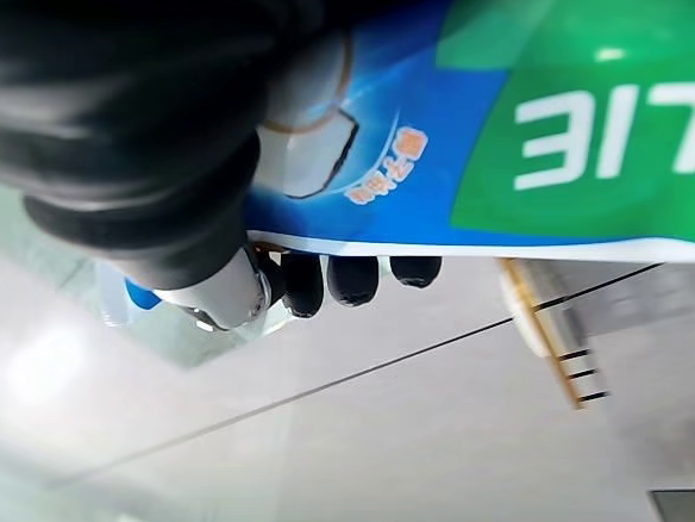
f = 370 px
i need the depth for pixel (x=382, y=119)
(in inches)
3.4 inches from the camera.

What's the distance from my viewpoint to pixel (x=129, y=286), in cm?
Roughly 15.2 centimeters.

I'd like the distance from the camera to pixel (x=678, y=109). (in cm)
Estimated at 7.3 centimeters.

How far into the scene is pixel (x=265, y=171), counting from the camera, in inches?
Maybe 3.9 inches.

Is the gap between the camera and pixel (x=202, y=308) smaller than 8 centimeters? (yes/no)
no

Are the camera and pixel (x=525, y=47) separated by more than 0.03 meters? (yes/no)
yes

